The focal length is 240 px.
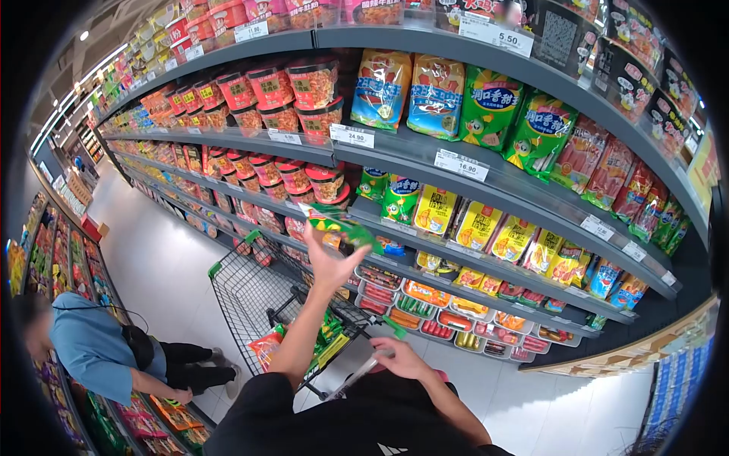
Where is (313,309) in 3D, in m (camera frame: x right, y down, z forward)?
(-0.109, 0.142, 0.447)

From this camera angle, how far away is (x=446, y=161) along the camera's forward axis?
0.397 m

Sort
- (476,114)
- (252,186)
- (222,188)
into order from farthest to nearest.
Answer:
(222,188), (252,186), (476,114)

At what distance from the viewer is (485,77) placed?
0.332m

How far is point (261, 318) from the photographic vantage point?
1.115 m

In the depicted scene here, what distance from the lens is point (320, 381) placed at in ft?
4.132

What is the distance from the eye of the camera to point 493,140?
424mm

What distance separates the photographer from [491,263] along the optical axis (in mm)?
573

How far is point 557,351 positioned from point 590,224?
3.453ft

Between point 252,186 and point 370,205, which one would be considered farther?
point 252,186

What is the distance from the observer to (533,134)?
35.7 cm

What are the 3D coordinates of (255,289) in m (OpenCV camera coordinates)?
(-0.616, 0.277, 1.166)

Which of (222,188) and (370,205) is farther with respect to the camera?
(222,188)

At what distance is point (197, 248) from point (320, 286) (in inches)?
77.66

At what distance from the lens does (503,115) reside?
0.373 meters

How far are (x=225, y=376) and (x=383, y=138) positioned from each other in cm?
170.8

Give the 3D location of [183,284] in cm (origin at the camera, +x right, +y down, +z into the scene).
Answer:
(-179.9, 44.4, 173.6)

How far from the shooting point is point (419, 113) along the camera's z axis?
44.3cm

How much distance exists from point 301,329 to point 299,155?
0.414 metres

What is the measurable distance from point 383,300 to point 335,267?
0.837m

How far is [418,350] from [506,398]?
76.2 cm

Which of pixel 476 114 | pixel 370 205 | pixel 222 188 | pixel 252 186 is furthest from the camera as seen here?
pixel 222 188
